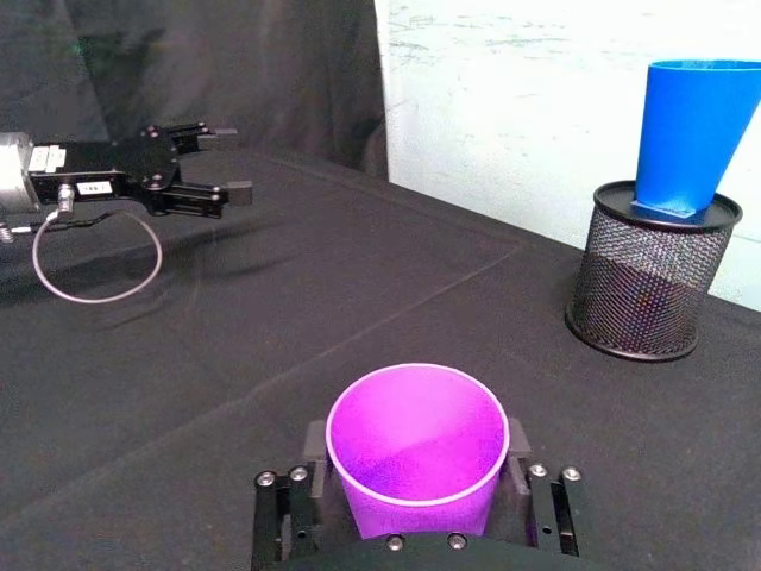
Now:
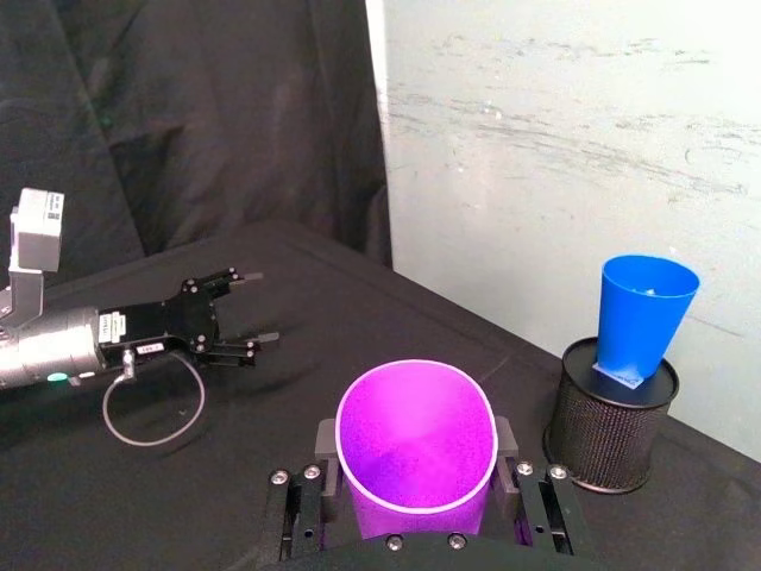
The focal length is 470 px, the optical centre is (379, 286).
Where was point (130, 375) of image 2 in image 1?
[65, 210]
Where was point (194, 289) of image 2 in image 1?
[154, 134]
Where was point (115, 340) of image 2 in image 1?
[50, 170]
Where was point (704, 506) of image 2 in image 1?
out of view
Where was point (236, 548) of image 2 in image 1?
[184, 411]
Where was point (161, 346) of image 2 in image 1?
[108, 187]
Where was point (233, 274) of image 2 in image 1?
[203, 127]
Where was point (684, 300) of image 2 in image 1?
[758, 79]
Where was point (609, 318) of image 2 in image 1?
[656, 126]
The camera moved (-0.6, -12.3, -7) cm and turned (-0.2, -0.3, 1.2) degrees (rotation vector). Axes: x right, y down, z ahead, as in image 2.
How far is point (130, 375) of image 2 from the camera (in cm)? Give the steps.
In image 1: (65, 210)
Lens distortion: small
With the camera's turn undone = (65, 210) rotated by (0.2, 0.3, -1.2) degrees = (67, 215)
Disparity in y = 215 − 375 = -160 px
Pixels from centre = 215 − 286 = -71 px
Depth = (focal length × move down − pixels from centre × move ahead) ÷ disparity = (470 × (-12.3) − (-71) × (-7)) ÷ (-160) = (-5781 − 497) ÷ (-160) = -6278 ÷ (-160) = 39.2 cm
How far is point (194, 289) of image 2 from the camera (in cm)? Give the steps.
In image 1: (154, 134)
Lens distortion: small
With the camera's turn undone = (154, 134) rotated by (0.2, 0.3, -1.2) degrees = (154, 137)
Disparity in y = 137 − 289 = -152 px
Pixels from centre = 137 − 286 = -149 px
Depth = (focal length × move down − pixels from centre × move ahead) ÷ disparity = (470 × (-12.3) − (-149) × (-7)) ÷ (-152) = (-5781 − 1043) ÷ (-152) = -6824 ÷ (-152) = 44.9 cm
